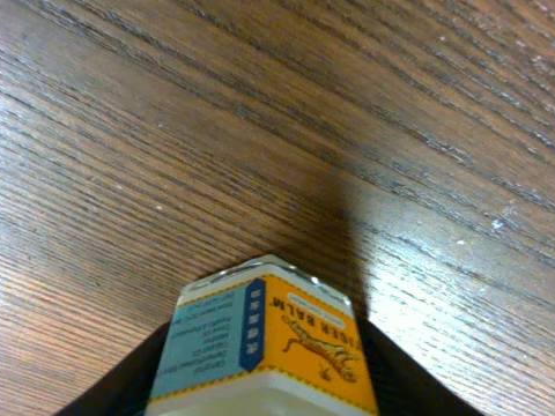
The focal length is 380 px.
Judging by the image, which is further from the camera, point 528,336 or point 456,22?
point 528,336

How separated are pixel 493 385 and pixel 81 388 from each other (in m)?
0.119

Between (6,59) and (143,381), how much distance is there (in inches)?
2.45

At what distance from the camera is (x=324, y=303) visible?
0.265 feet

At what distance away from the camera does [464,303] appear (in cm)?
9.2

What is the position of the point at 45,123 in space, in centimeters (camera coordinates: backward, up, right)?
(-7.0, 1.6, -4.4)

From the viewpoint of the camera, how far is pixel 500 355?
102mm

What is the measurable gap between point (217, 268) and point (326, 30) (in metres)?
0.054

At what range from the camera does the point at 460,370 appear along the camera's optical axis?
0.342 ft

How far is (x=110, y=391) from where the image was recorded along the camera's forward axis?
61 millimetres

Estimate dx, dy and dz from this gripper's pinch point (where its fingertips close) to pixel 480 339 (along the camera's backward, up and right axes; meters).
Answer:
(-0.003, 0.000, 0.056)

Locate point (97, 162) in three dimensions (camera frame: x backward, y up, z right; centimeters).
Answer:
(-7.4, 0.9, -3.6)

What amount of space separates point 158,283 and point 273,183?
3.8 cm

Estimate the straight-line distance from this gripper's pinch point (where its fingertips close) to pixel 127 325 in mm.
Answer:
36

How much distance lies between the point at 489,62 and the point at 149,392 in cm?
8.5

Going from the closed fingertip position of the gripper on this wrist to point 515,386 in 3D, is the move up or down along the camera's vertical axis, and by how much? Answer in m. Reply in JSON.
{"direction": "down", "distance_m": 0.017}

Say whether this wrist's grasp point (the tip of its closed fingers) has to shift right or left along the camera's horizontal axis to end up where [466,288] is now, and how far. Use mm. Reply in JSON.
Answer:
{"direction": "right", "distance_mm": 48}

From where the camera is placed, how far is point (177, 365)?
66 mm

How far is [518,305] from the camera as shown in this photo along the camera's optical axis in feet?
0.305

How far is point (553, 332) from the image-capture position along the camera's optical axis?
0.097 meters

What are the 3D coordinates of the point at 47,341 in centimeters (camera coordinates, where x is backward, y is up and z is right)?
(-9.8, -3.6, -6.1)

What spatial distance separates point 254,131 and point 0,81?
0.153 feet

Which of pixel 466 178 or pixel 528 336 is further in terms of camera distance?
pixel 528 336

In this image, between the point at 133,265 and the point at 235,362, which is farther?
the point at 133,265

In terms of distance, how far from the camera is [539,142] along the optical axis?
73mm
